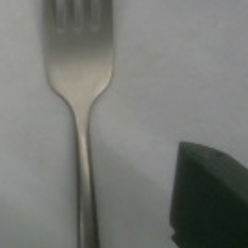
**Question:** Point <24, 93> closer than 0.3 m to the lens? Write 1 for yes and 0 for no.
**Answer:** 1

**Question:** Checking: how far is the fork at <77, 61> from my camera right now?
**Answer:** Its depth is about 0.14 m.

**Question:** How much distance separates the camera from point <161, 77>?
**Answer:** I'd say 0.14 m.

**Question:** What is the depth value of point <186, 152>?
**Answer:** That's 0.10 m.

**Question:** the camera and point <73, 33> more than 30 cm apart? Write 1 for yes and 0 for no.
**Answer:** 0

